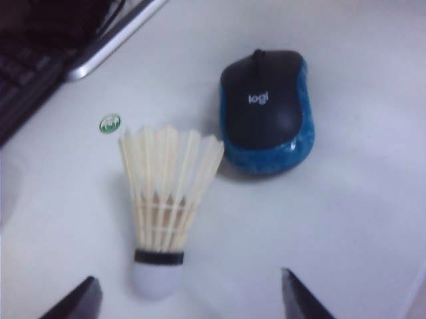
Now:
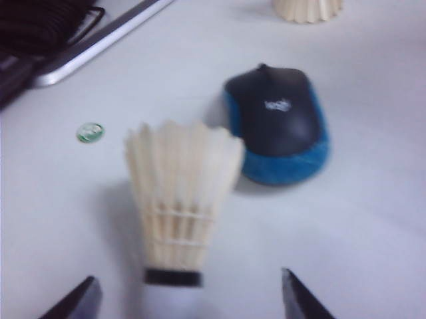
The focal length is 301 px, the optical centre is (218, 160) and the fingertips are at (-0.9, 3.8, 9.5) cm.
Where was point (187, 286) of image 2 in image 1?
[167, 265]
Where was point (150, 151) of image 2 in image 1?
[132, 152]
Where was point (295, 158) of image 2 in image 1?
[275, 150]
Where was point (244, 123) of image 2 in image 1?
[229, 118]
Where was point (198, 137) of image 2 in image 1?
[173, 139]
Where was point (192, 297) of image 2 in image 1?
[171, 274]
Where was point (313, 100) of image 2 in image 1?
[299, 88]
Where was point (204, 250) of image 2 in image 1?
[183, 234]
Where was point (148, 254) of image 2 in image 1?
[137, 237]
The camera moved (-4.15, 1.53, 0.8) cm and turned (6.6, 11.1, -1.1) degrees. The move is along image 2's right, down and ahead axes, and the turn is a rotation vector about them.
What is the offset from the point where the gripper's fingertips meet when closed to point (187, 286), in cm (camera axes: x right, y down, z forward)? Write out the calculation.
In image 1: (167, 265)
Lens distortion: small
With the camera's turn undone = (167, 265) rotated by (-6.6, -11.1, 1.1) degrees = (97, 311)
Shift in x = 97 − 187 = -90 px
Pixels from centre = 97 − 218 = -121 px
Depth = (focal length × move right − pixels from centre × move ahead) / shift = (301 × (-4.15) − (-121) × 0.8) / (-90) = (-1249.15 − (-96.8)) / (-90) = -1152.35 / (-90) = 12.8 cm
Right of the camera = (x − centre x) × depth / focal length = (187 − 218) × 12.8 / 301 = -1.3 cm
Down from the camera = (y − centre y) × depth / focal length = (286 − 160) × 12.8 / 301 = 5.4 cm
Offset = (right, down, depth) − fingertips = (-1.3, 5.4, 12.8) − (-0.9, 3.8, 9.5) = (-0.4, 1.6, 3.3) cm
Between the fingers? no
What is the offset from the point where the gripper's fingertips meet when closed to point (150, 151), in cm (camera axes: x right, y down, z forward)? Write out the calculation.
In image 1: (132, 152)
Lens distortion: small
With the camera's turn undone = (132, 152) rotated by (-6.6, -11.1, 1.1) degrees = (64, 185)
Shift in x = 64 − 150 = -86 px
Pixels from centre = 64 − 218 = -154 px
Depth = (focal length × move right − pixels from centre × move ahead) / shift = (301 × (-4.15) − (-154) × 0.8) / (-86) = (-1249.15 − (-123.2)) / (-86) = -1125.95 / (-86) = 13.1 cm
Right of the camera = (x − centre x) × depth / focal length = (150 − 218) × 13.1 / 301 = -3.0 cm
Down from the camera = (y − centre y) × depth / focal length = (151 − 160) × 13.1 / 301 = -0.4 cm
Offset = (right, down, depth) − fingertips = (-3.0, -0.4, 13.1) − (-0.9, 3.8, 9.5) = (-2.1, -4.2, 3.6) cm
Between the fingers? no
